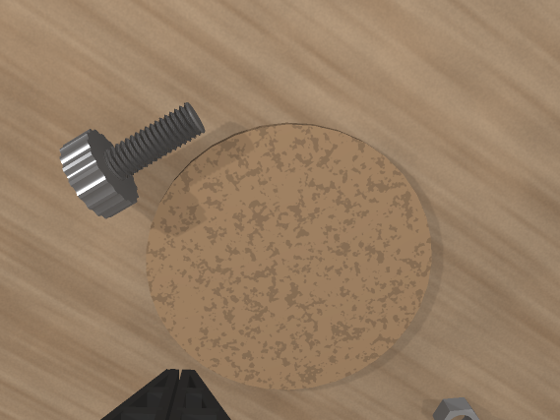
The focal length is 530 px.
Prompt: I'd like to know which is nearer the camera: the bolt at pixel <114, 166> or the coaster at pixel <288, 256>.
Response: The bolt.

Prompt: Camera-to-spot at pixel <212, 212> range?
Response: 0.160 m.

Prompt: Checking: how far is the spot at pixel <499, 89> from the bolt at pixel <114, 166>?
Response: 0.113 m.

